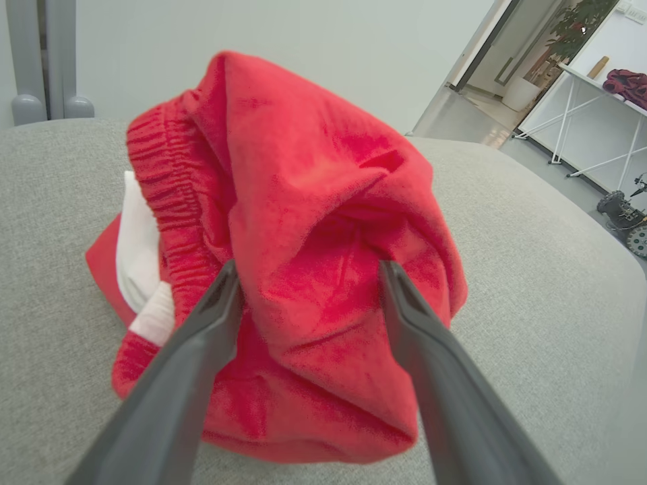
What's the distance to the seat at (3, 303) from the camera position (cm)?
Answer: approximately 16.7 centimetres
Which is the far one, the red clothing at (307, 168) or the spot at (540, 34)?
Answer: the spot at (540, 34)
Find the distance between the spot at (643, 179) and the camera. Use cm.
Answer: approximately 252.9 centimetres
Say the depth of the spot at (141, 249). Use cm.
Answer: approximately 13.6 centimetres
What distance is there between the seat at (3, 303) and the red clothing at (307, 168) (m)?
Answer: approximately 0.194 metres
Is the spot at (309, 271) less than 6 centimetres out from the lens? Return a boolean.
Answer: false
